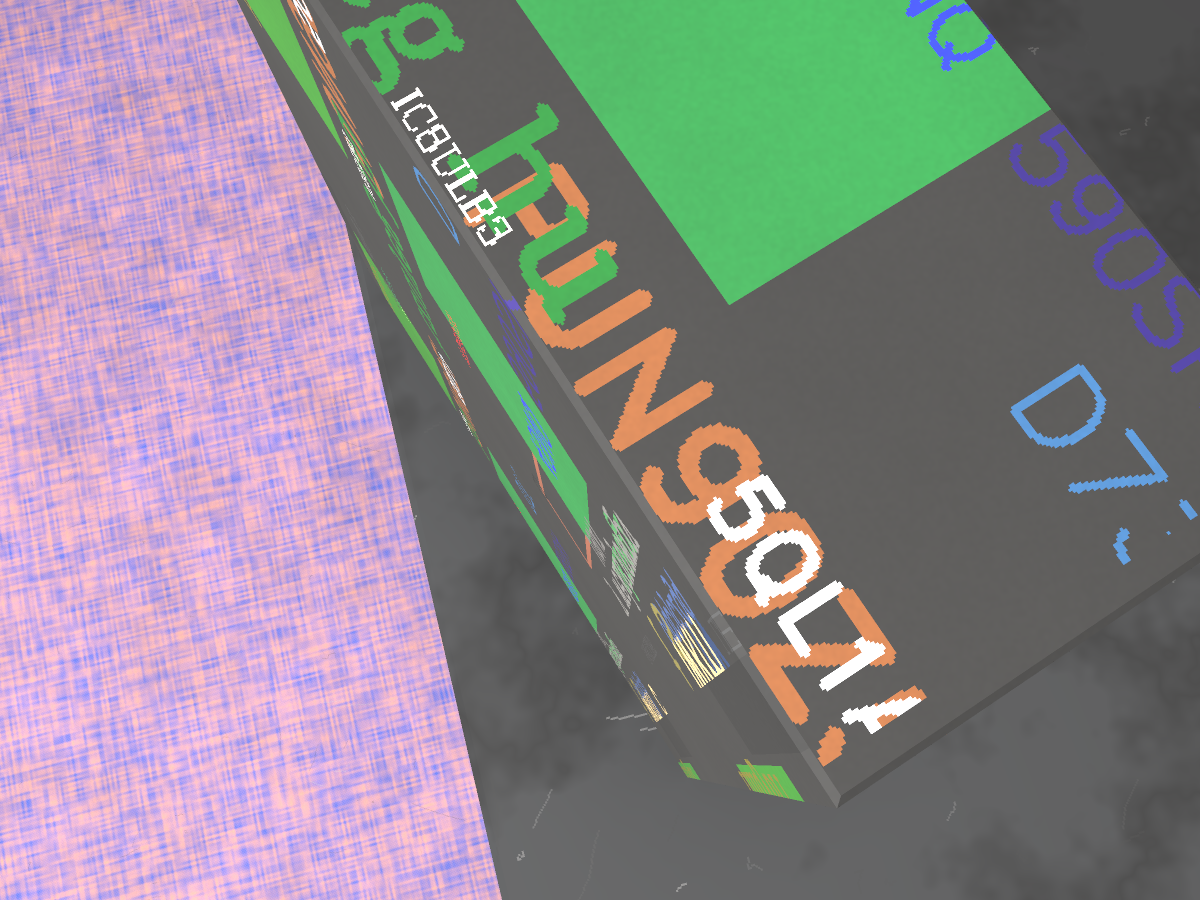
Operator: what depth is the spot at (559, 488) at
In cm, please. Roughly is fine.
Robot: 18 cm, roughly.
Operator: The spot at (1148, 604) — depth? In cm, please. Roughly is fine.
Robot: The camera is 32 cm from the spot at (1148, 604).
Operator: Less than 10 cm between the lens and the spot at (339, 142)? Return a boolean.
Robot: False
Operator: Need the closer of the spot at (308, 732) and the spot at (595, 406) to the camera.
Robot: The spot at (595, 406) sits closer.
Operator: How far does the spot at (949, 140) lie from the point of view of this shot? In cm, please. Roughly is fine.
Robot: It's 12 cm away.
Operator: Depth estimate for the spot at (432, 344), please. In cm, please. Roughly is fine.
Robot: The depth is 27 cm.
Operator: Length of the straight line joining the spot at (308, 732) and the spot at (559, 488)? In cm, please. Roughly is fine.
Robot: It comes to 80 cm.
